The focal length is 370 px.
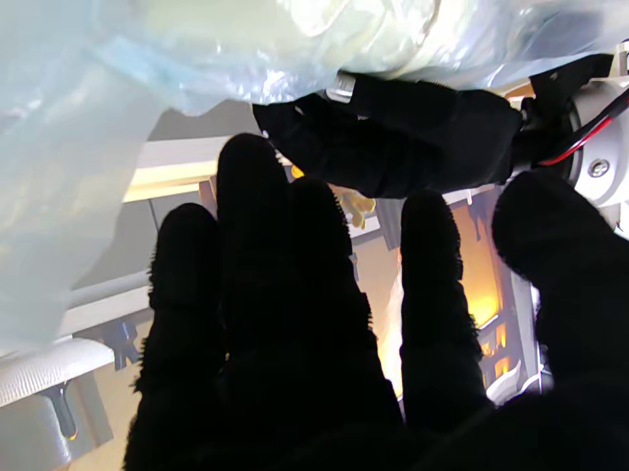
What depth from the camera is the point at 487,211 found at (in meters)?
1.03

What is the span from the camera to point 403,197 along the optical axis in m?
0.22

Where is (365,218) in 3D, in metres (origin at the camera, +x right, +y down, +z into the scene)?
(0.101, -0.033, 0.706)

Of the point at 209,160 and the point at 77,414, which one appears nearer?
the point at 77,414

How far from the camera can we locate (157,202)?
0.48 m

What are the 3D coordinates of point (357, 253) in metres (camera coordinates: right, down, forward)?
(0.083, 0.034, 0.691)

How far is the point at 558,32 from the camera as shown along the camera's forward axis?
16.5 centimetres

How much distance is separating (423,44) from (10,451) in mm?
519

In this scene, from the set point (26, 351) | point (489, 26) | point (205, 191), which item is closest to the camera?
point (489, 26)

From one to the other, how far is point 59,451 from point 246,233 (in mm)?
479

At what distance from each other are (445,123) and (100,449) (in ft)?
1.64

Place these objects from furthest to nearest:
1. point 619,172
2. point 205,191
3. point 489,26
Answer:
point 205,191 → point 619,172 → point 489,26

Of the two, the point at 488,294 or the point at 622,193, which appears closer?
the point at 622,193

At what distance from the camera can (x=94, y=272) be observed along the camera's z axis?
0.44 meters

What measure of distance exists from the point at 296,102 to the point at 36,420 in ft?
1.42

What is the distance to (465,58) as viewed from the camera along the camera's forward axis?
0.559 ft

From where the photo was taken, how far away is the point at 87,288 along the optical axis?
43.5cm

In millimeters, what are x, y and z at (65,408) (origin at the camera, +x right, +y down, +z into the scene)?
(-268, 188, 417)

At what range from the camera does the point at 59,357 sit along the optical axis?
1.369ft

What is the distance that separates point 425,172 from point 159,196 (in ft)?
1.25

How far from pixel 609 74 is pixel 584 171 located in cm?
6.0

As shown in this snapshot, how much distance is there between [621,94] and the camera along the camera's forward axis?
0.607 feet

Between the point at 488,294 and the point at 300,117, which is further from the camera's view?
the point at 488,294
